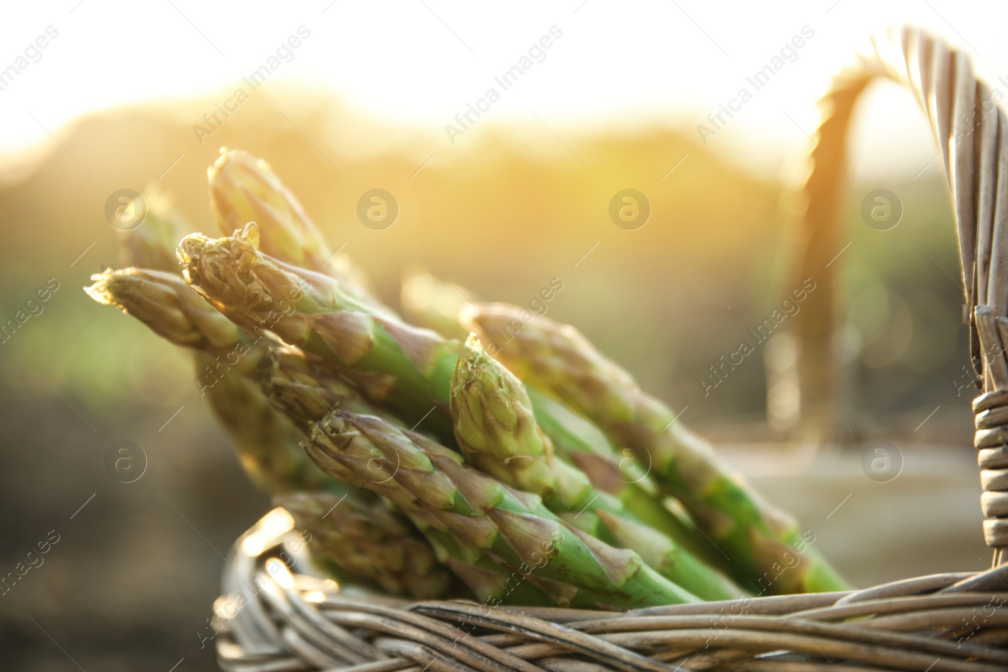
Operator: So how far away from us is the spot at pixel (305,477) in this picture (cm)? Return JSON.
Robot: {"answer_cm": 19}
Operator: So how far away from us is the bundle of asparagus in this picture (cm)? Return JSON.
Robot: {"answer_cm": 16}
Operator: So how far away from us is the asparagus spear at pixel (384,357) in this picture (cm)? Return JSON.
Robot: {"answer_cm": 15}
